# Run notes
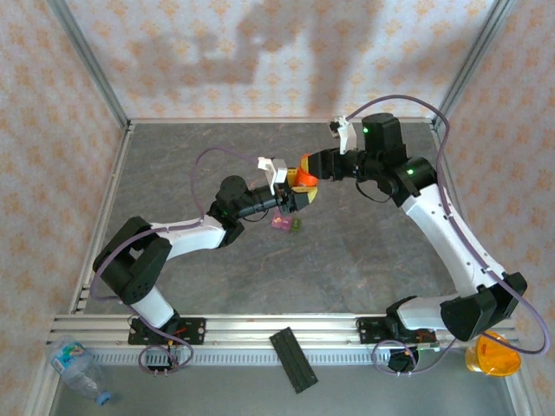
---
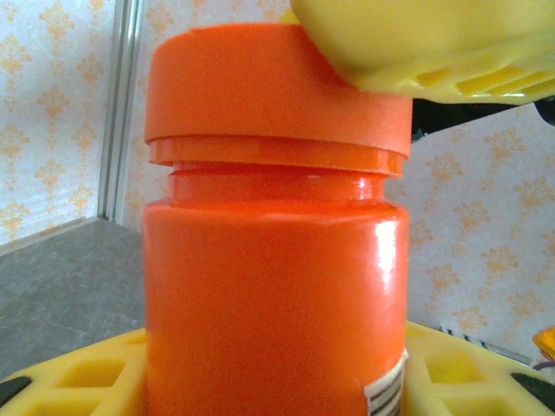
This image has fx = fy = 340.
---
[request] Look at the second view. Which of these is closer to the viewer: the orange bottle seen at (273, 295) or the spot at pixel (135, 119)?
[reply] Between the orange bottle seen at (273, 295) and the spot at pixel (135, 119), the one more in the foreground is the orange bottle seen at (273, 295).
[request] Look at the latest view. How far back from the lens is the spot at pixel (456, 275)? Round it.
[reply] The distance between the lens and the spot at pixel (456, 275) is 61 cm.
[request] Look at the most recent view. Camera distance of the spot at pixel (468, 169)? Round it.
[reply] From the lens, the spot at pixel (468, 169) is about 56 cm away.
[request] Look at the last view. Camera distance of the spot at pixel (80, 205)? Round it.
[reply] Looking through the camera, the spot at pixel (80, 205) is about 70 cm away.
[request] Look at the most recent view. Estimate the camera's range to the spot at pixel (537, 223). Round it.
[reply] The spot at pixel (537, 223) lies at roughly 55 cm from the camera.
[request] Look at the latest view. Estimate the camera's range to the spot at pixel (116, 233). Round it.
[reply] Seen from the camera, the spot at pixel (116, 233) lies at a depth of 66 cm.
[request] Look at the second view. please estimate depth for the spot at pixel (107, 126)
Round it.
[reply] The depth at the spot at pixel (107, 126) is 69 cm.
